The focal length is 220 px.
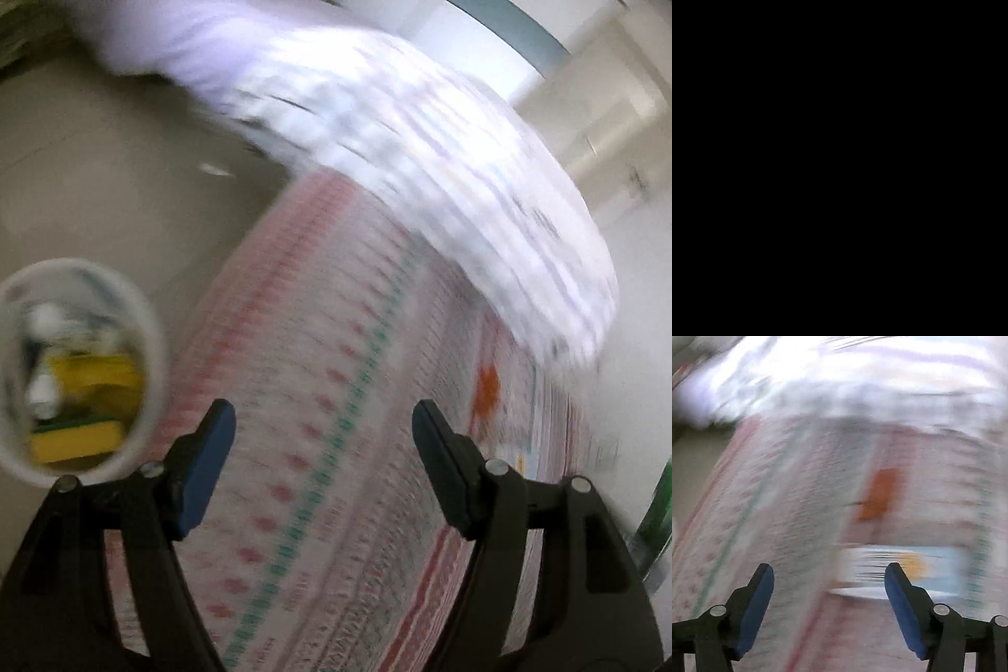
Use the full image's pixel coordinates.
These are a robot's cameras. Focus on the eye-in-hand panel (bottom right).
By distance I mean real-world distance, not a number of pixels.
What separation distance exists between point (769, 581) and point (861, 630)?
0.134 metres

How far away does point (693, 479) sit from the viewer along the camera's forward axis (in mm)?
976

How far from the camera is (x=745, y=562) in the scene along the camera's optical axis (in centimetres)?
25.9

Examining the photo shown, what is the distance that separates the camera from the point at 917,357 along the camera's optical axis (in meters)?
0.221

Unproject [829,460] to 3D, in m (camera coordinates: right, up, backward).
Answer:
(-0.015, 0.064, -0.323)

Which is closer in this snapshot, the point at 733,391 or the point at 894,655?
the point at 894,655

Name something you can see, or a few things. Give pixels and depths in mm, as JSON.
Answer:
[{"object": "light-blue packet", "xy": [945, 571], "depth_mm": 166}]

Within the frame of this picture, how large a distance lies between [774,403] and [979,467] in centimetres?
35.8

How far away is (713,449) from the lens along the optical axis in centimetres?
107.4

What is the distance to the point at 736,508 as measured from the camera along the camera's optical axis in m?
0.316

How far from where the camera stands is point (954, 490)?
0.816 ft

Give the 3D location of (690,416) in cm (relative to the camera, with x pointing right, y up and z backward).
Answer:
(-81.9, 49.3, -94.8)

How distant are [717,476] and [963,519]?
413 mm

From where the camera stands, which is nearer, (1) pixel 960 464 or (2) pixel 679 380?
(1) pixel 960 464

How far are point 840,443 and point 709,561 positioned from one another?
0.268 m

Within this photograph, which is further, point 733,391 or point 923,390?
point 733,391

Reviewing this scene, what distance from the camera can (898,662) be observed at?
0.536ft

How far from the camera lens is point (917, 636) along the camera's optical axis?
0.217ft
